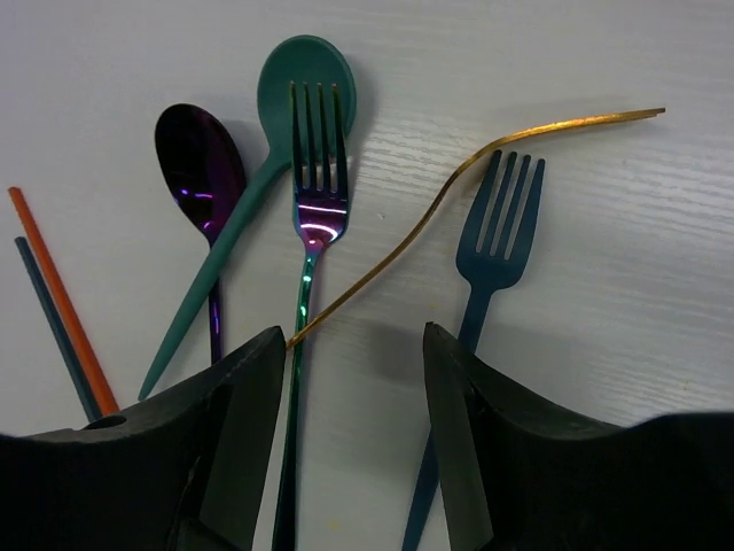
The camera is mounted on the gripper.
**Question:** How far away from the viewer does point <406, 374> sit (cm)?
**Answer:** ~18.4 cm

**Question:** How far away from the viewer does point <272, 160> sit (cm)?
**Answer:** ~18.0 cm

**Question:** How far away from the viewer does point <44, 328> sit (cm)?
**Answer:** ~23.9 cm

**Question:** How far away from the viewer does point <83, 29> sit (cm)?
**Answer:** ~20.8 cm

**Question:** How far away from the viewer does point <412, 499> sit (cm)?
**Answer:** ~19.1 cm

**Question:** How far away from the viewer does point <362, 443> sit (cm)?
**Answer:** ~19.4 cm

